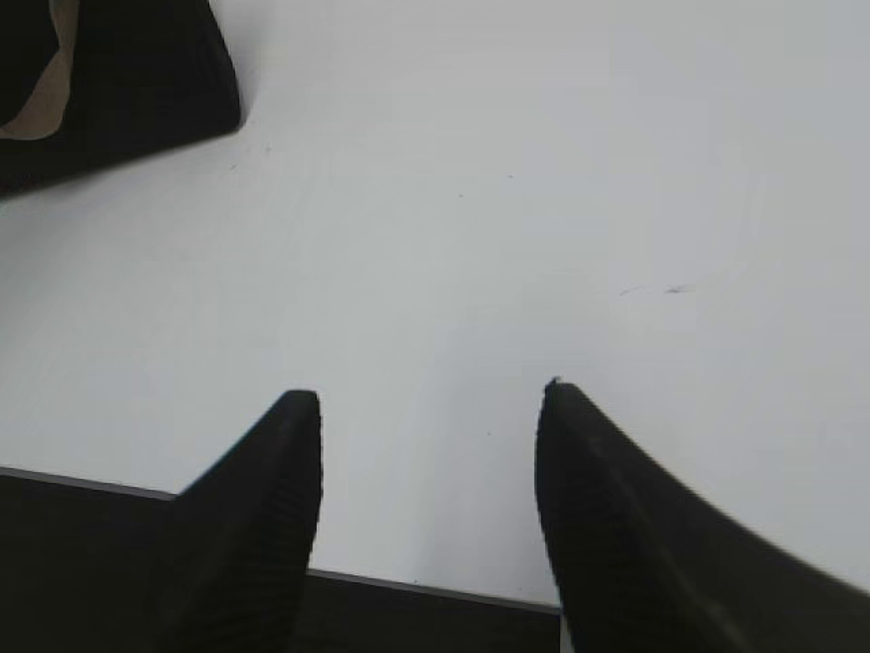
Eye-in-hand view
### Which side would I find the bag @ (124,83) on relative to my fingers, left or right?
left

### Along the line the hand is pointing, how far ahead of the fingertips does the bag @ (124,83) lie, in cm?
33.5

